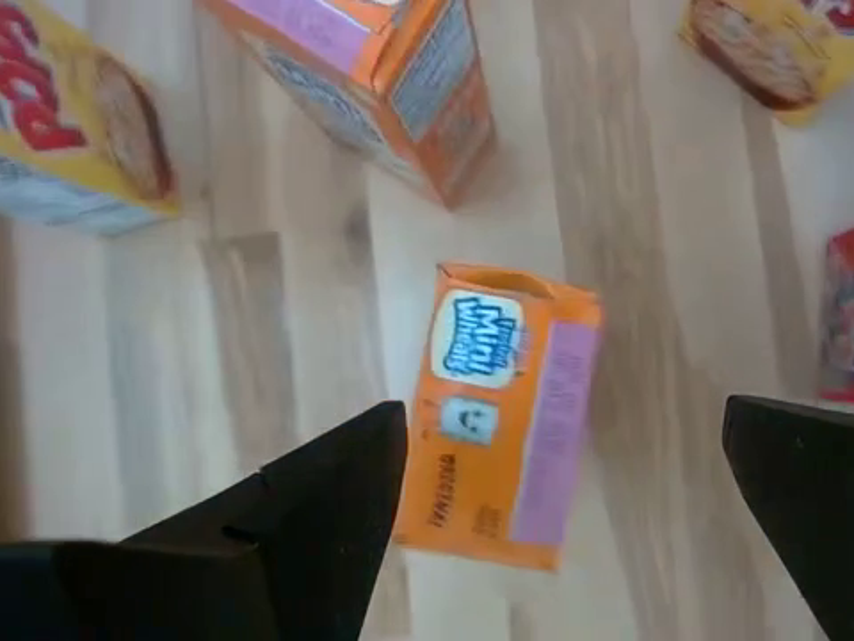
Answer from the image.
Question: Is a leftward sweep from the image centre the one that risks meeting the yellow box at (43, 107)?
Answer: Yes.

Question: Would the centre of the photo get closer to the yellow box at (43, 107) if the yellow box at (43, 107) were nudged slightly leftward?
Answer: No.

